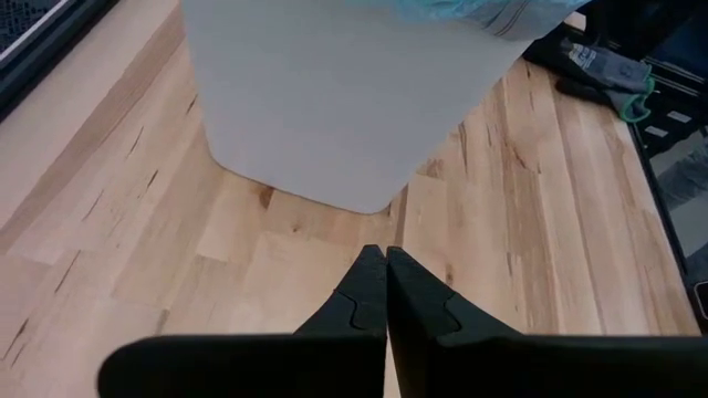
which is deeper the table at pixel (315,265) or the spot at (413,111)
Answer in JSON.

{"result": "table at pixel (315,265)"}

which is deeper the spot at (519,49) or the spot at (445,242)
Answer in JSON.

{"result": "spot at (445,242)"}

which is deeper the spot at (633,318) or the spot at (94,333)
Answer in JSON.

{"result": "spot at (633,318)"}

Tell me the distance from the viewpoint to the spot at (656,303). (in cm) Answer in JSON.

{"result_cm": 40.1}

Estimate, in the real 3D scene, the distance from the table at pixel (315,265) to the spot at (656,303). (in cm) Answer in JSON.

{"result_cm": 39.0}

